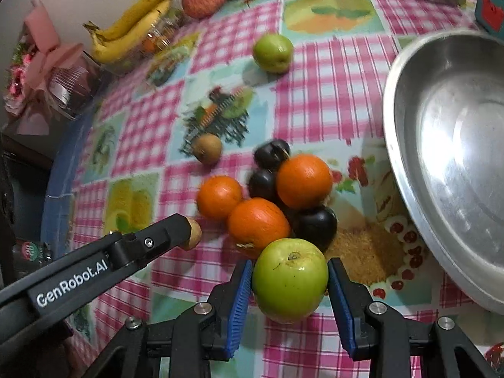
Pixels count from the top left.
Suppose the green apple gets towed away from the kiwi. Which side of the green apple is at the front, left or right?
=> Right
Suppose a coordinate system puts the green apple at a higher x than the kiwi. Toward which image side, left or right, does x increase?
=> Right
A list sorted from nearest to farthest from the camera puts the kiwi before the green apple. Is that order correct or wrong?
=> Wrong
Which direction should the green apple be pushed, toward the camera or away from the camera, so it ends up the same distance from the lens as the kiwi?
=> Away from the camera
